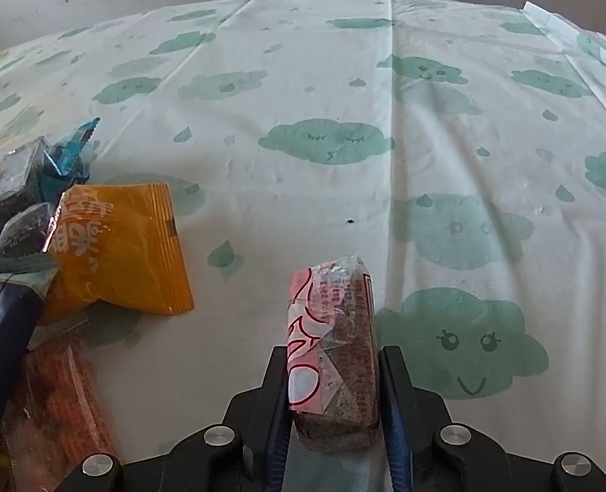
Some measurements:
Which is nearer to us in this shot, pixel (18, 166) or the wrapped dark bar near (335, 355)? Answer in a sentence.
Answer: The wrapped dark bar near (335, 355) is nearer.
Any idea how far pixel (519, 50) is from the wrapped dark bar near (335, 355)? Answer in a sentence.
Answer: They're about 34.8 centimetres apart.
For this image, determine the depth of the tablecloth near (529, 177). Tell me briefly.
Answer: About 18.4 centimetres.
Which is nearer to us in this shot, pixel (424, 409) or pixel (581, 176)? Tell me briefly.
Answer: Pixel (424, 409).
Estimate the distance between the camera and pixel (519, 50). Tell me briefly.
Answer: Depth: 30.4 centimetres.
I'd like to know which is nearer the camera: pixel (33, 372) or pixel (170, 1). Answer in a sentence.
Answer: Pixel (33, 372) is nearer the lens.
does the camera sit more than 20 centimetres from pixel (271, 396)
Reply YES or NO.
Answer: NO
